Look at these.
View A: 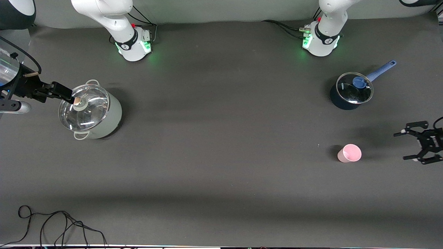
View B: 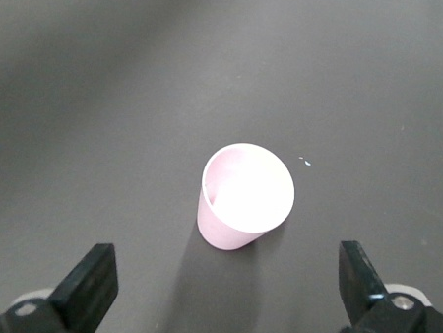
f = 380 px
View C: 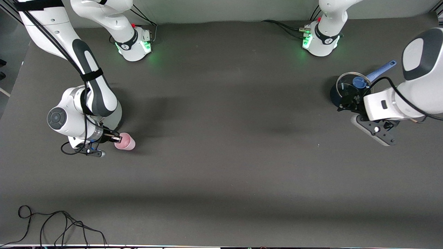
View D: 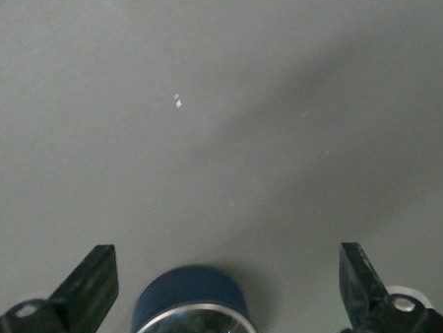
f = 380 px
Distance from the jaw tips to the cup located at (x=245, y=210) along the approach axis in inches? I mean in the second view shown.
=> about 8 inches
